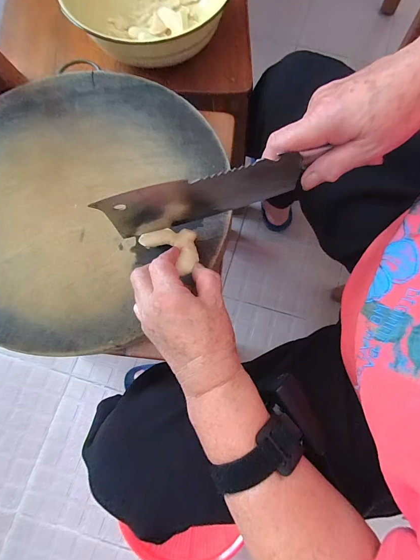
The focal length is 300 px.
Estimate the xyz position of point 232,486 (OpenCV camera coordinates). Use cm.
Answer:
(1.8, 15.7, 22.8)

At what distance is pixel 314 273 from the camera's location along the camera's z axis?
0.82 m

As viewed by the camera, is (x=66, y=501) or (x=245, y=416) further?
(x=66, y=501)

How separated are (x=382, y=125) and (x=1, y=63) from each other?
508mm

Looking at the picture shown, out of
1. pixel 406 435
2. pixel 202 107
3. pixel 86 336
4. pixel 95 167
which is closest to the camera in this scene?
pixel 406 435

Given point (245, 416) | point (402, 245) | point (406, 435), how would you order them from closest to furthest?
point (406, 435), point (245, 416), point (402, 245)

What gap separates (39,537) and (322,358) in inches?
29.70

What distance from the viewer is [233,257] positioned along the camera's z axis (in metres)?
0.82

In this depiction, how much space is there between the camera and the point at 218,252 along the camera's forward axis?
337mm

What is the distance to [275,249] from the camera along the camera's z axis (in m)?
0.84

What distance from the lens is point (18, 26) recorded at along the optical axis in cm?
50.6

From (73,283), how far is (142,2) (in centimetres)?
48.1

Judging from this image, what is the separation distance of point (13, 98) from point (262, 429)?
19.22 inches

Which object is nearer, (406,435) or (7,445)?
(406,435)

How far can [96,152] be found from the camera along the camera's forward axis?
1.231 feet

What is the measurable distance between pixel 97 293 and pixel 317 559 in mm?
294

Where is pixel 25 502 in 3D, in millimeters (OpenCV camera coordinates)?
(-406, 493, 703)

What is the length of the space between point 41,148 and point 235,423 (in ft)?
1.26

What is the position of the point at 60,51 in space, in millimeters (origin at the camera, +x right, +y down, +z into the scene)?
(-242, -374, 494)

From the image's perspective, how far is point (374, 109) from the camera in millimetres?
196

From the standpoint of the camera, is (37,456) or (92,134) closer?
(92,134)

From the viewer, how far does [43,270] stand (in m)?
0.35

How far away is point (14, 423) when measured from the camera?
0.75 metres
